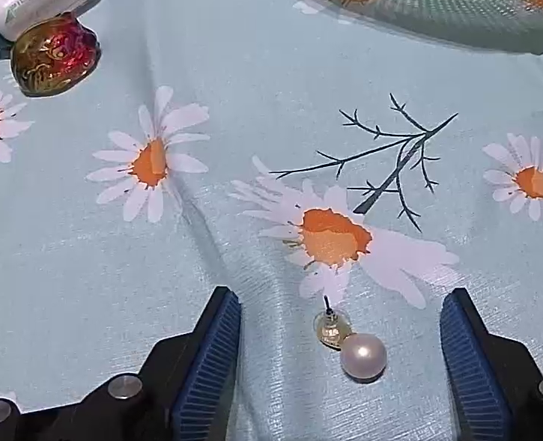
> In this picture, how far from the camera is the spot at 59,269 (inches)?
5.6 in
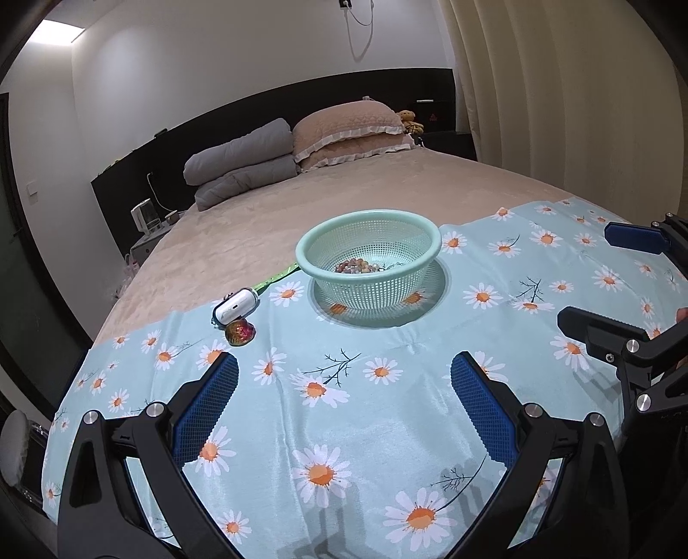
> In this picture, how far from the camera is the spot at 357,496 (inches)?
6.8 in
